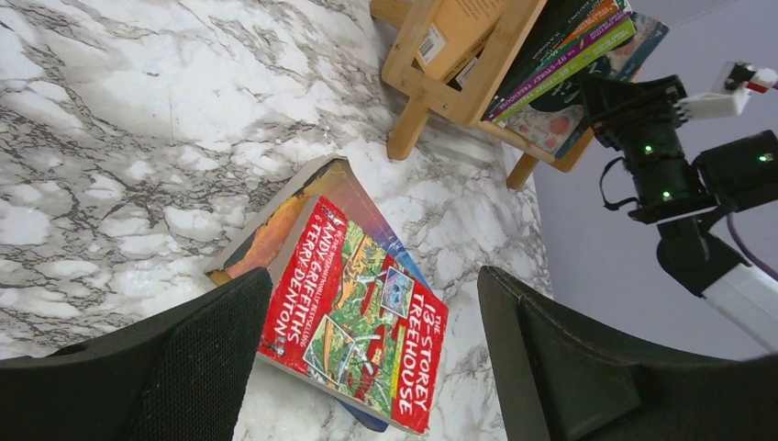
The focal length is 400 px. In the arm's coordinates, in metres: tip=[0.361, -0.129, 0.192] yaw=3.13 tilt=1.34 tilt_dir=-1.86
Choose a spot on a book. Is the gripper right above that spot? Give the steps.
Book: pixel (355, 322)
Where the gripper would land: (172, 313)
Offset right in the picture ≈ 0.124 m
Offset up in the picture ≈ 0.001 m
Picture right, in the arm's axes = (cos(yaw), sin(yaw)) = (cos(3.13), sin(3.13)) = (-1.000, 0.012)
Picture up, in the arm's axes = (-sin(yaw), cos(yaw)) = (-0.012, -1.000)
Move = offset right · picture right + offset up · picture up = 0.124 · (-1.000, 0.012) + 0.001 · (-0.012, -1.000) = (-0.124, 0.000) m
Goal = tip + move = (0.361, -0.129) + (-0.124, 0.000) = (0.237, -0.129) m
Length of the move = √((-0.124)² + 0.000²) = 0.124 m
Lined up (within 0.02 m)? 0.124 ≥ 0.02, so no
